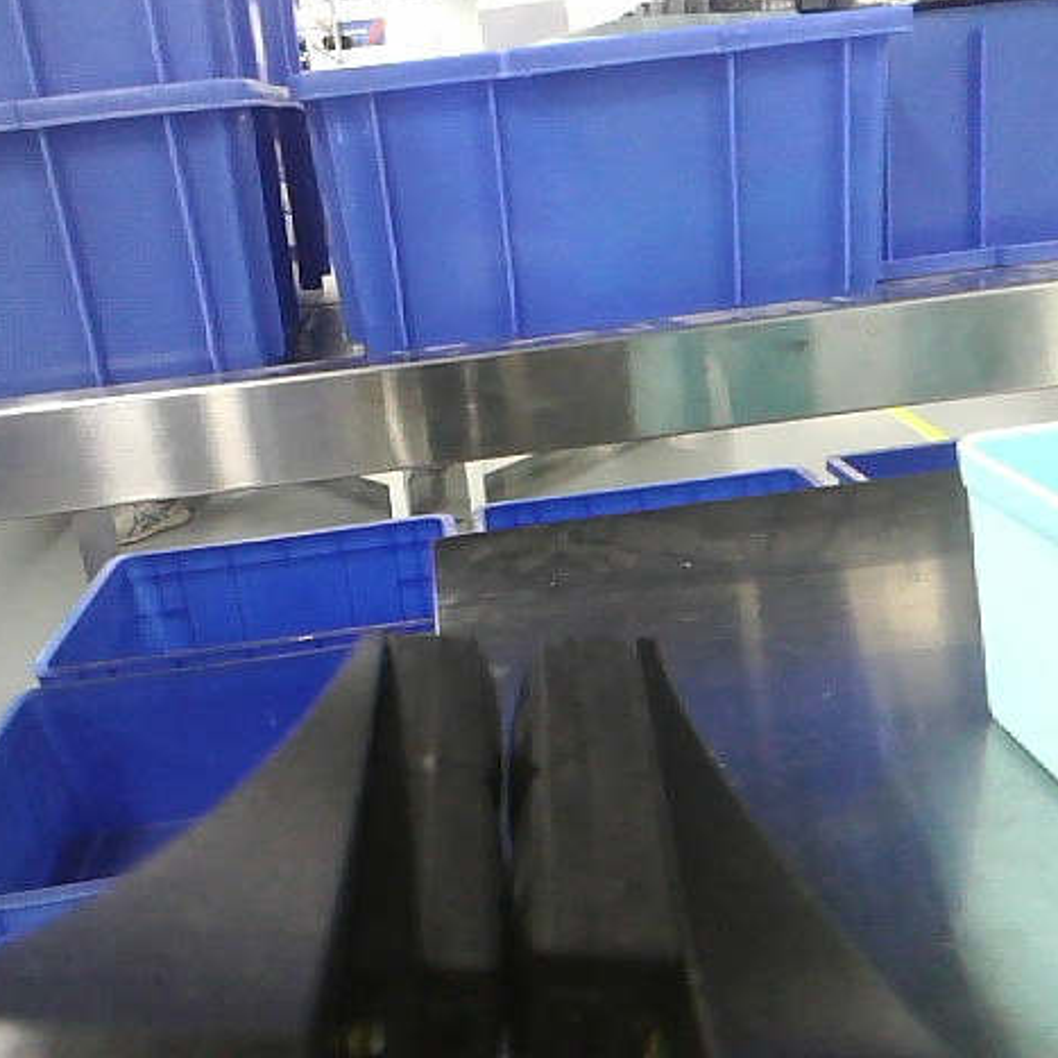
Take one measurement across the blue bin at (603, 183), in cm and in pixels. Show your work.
Physical size ≈ 32.7 cm
Edge pixels: (327, 218), (883, 149)
Apparent size = √((883 - 327)² + (218 - 149)²) = 560 px
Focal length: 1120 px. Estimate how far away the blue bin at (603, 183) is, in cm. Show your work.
Distance = focal length · physical size / apparent size = 1120 · 32.7 / 560 = 65.4 cm
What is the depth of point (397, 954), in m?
0.079
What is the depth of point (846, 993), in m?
0.068
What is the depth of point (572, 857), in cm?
8.3
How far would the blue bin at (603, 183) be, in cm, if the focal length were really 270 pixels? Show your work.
Distance = focal length · physical size / apparent size = 270 · 32.7 / 560 = 15.8 cm
